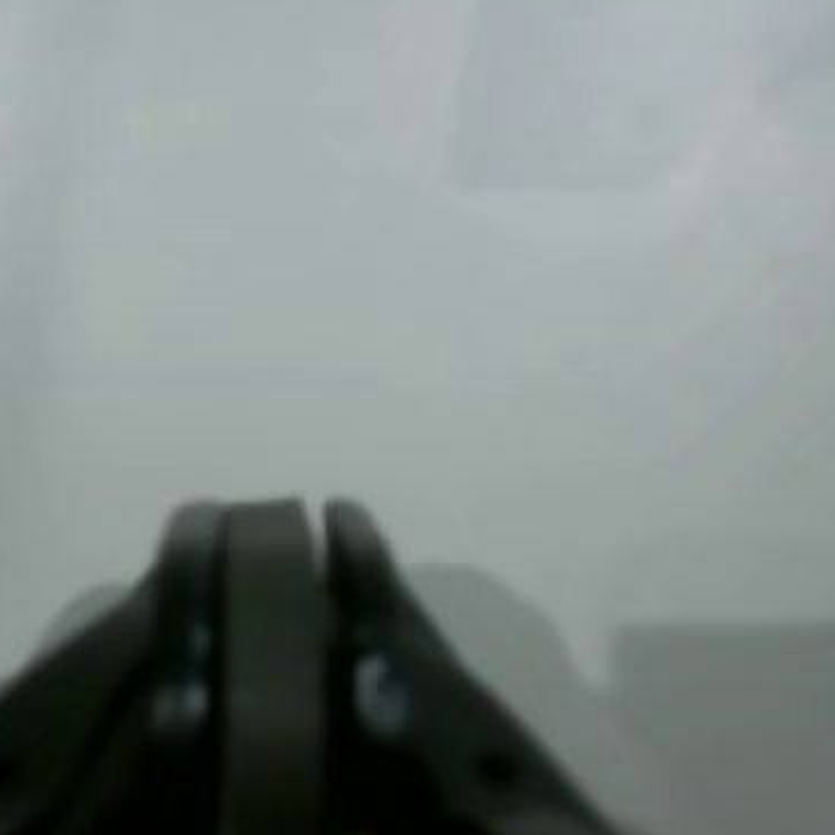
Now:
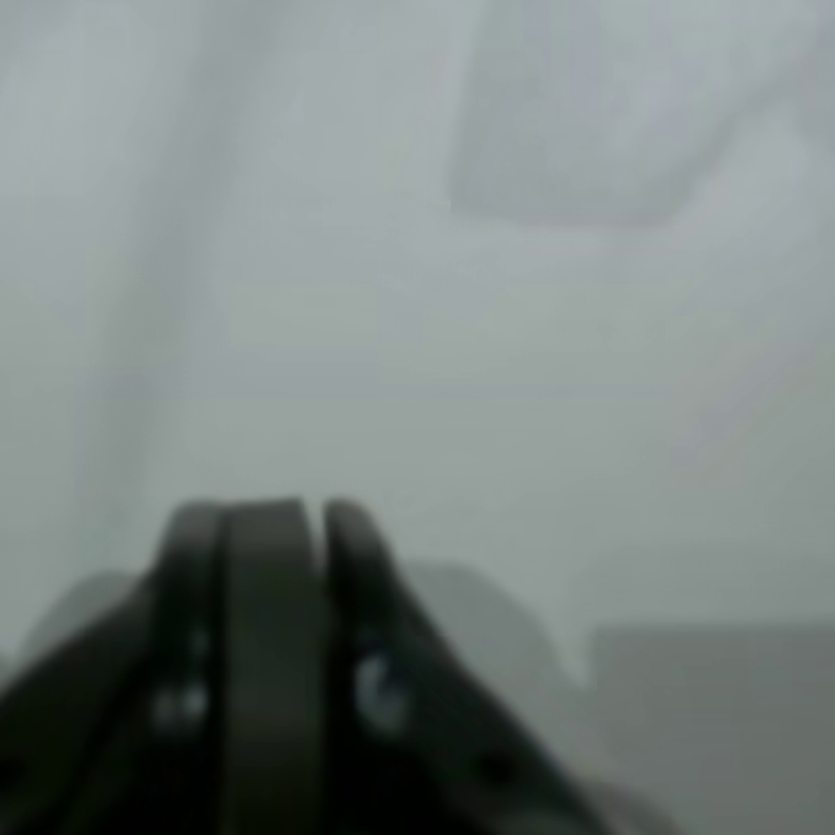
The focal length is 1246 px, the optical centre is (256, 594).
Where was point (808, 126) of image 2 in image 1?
[722, 279]
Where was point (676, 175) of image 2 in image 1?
[598, 326]
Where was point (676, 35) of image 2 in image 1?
[592, 197]
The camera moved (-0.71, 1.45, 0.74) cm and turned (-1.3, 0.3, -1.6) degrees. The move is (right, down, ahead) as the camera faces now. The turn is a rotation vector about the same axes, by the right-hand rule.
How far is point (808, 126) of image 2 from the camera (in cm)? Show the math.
Match in image 1: (722, 279)
Lens distortion: small
Without the rotation = (722, 279) rotated by (1.3, -0.3, 1.6) degrees = (726, 263)
Shift in y = 263 - 126 = 137 px
Pixels from centre = 263 - 594 = -331 px
Depth = (focal length * move down - pixels from centre * move ahead) / shift = (1246 * 1.45 - (-331) * 0.74) / 137 = (1806.7 - (-244.94)) / 137 = 2051.64 / 137 = 15.0 cm
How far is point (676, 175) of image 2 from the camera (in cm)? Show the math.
Match in image 1: (598, 326)
Lens distortion: small
Without the rotation = (598, 326) rotated by (1.3, -0.3, 1.6) degrees = (600, 306)
Shift in y = 306 - 175 = 131 px
Pixels from centre = 306 - 594 = -288 px
Depth = (focal length * move down - pixels from centre * move ahead) / shift = (1246 * 1.45 - (-288) * 0.74) / 131 = (1806.7 - (-213.12)) / 131 = 2019.82 / 131 = 15.4 cm
